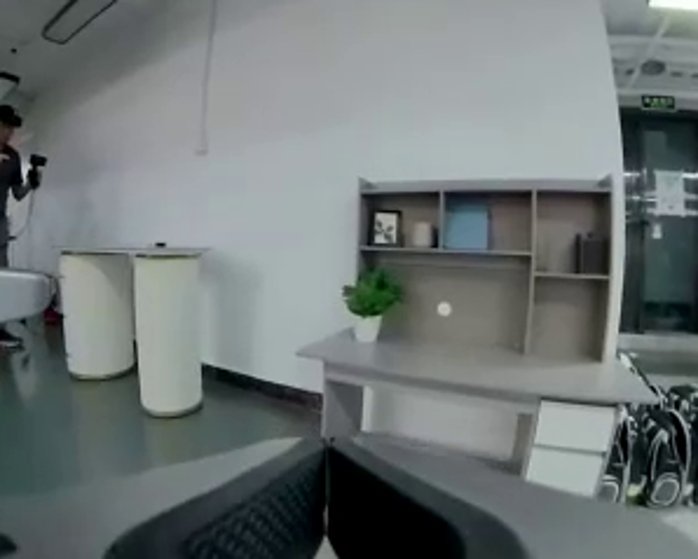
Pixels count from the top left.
Determine the distance from the potted plant at (373, 295) to the spot at (364, 85). Measure in metres.
0.92

Which is closer: the grey desk at (469, 370), the potted plant at (373, 295)?
grey desk

Is the spot at (371, 321) further away from the camera than the spot at (118, 228)? Write 1 for yes and 0 for no.
0

Which sits in front relative to the camera, the spot at (649, 225) or the spot at (568, 1)?
spot at (568, 1)

Please tell me the depth of the spot at (364, 85) as seen from the camera. Measure in metres.
1.41

Which is closer to the camera if you compare the spot at (535, 256) and the spot at (357, 29)?
spot at (535, 256)

